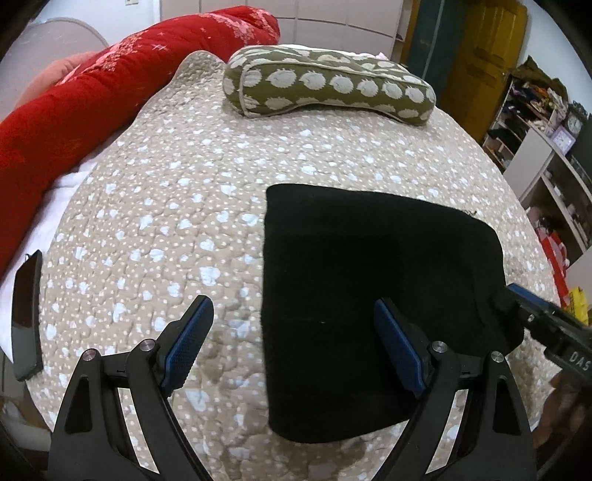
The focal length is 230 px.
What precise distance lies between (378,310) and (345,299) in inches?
0.78

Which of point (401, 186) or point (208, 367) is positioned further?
point (401, 186)

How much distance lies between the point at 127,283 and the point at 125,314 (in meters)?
0.03

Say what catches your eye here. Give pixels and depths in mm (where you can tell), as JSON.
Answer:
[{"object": "red blanket roll", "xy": [74, 111]}, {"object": "beige dotted quilt", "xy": [177, 207], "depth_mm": 208}, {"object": "black pants", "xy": [370, 281], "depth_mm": 123}]

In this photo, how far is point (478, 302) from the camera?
0.398 feet

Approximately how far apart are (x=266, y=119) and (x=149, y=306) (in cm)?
32.3

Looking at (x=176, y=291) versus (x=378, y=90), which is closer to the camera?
(x=176, y=291)

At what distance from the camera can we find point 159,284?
16.4cm

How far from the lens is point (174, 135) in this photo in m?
0.30

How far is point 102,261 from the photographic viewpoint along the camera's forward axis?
0.556 ft

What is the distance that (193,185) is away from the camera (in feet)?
0.75

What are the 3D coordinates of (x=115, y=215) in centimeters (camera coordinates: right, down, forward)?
(-20.1, -3.0, 20.0)

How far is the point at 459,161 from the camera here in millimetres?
320

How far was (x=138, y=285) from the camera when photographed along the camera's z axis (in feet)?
0.53

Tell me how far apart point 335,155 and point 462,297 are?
0.22 m

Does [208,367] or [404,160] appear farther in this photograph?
[404,160]

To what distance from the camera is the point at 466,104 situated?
71.89 inches

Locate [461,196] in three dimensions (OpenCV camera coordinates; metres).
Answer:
(0.244, -0.067, 0.261)
